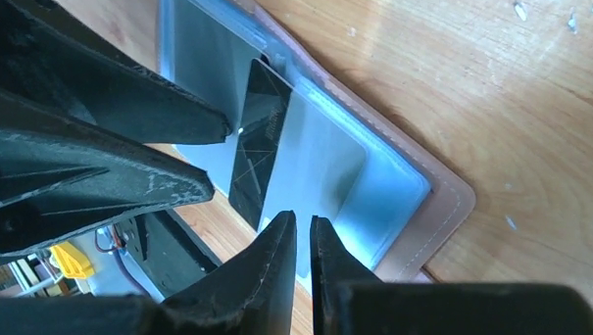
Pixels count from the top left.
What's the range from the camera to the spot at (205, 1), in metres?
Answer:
0.162 metres.
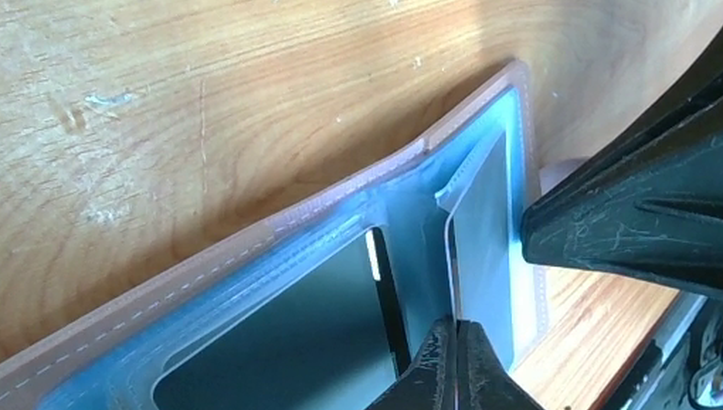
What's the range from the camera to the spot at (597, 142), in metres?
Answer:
0.231 metres.
